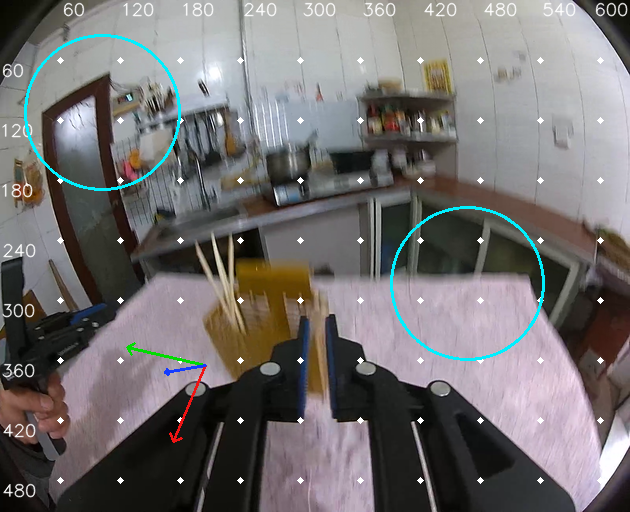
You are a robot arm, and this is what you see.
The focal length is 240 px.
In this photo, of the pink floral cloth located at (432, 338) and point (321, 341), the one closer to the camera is point (321, 341).
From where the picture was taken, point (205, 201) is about 129.2 centimeters away.
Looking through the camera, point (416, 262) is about 151.3 centimeters away.
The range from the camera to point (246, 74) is 116.2 centimeters.
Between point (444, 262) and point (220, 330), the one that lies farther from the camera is point (444, 262).
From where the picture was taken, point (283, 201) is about 110.5 centimeters away.
